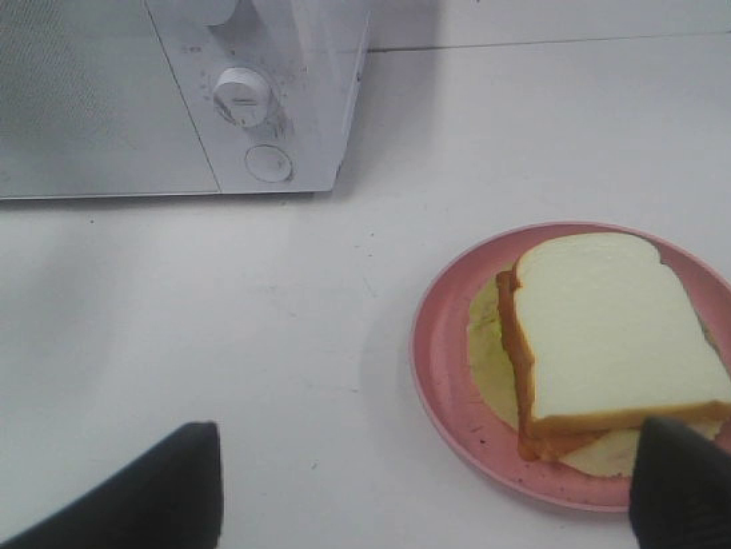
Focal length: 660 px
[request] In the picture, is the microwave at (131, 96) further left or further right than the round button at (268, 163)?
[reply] Left
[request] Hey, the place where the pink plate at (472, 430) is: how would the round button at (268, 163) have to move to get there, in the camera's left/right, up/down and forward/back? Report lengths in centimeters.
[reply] 14.8 centimeters right; 18.1 centimeters down; 11.5 centimeters back
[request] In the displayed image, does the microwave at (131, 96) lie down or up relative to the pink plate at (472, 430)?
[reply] Up
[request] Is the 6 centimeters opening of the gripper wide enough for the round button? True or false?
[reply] True
